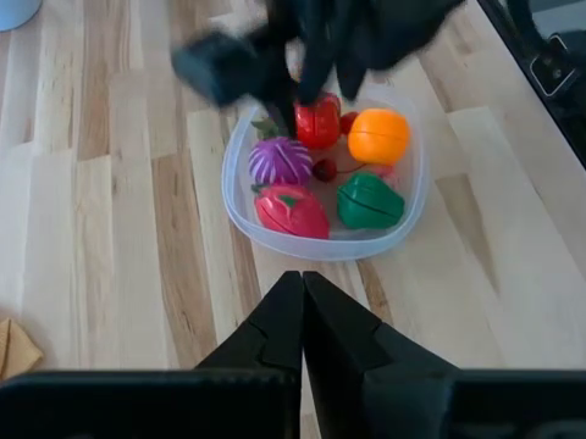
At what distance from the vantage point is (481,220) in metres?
0.360

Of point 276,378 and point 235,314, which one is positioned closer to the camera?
point 276,378

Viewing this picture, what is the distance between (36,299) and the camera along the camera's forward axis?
35.3 cm

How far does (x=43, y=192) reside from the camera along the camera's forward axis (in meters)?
0.400

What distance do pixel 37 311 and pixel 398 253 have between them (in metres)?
0.332

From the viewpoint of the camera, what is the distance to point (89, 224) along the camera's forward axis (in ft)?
1.250

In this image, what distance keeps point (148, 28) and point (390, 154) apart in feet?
1.166

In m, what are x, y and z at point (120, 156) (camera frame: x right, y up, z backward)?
(-0.185, 0.067, -0.412)

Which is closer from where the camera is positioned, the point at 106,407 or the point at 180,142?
the point at 106,407

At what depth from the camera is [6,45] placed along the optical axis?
1.626ft

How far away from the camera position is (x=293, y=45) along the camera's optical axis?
0.781 ft

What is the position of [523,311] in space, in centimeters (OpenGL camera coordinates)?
(18.5, -7.4, -32.6)

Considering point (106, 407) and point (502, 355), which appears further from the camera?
point (502, 355)

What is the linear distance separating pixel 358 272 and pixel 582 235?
0.638 feet

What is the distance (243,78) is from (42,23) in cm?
45.0

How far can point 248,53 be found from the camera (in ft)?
0.731

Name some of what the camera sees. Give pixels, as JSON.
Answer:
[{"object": "clear tupperware", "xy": [243, 226]}]

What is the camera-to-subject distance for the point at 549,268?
340mm
